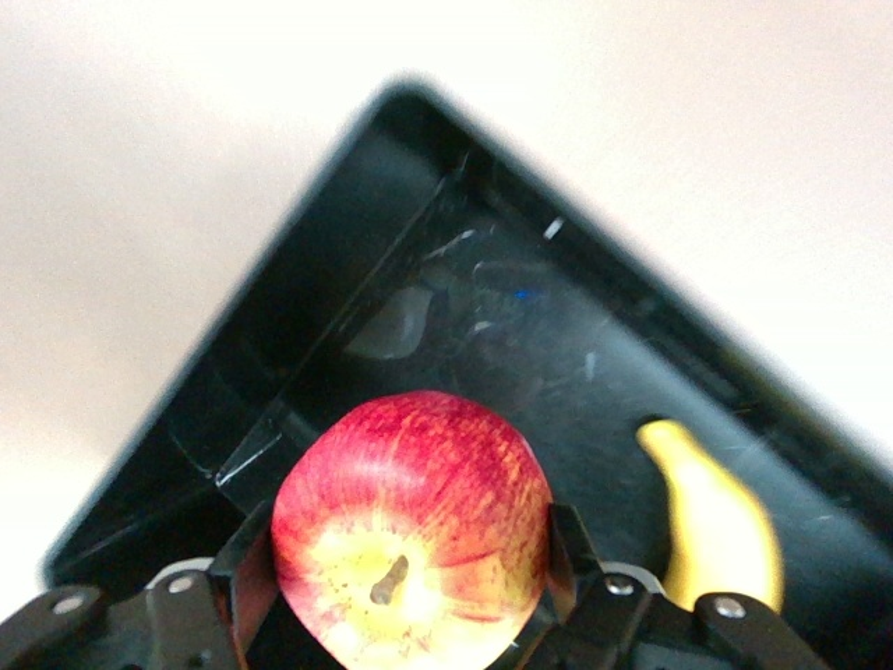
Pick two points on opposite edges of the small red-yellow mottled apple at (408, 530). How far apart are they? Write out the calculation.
Physical size ≈ 6.8 cm
Endpoints: (272, 530), (549, 530)
Size in pixels = 549 - 272 = 277 px
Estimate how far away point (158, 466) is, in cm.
22.1
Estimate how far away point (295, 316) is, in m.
0.230
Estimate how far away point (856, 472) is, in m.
0.211
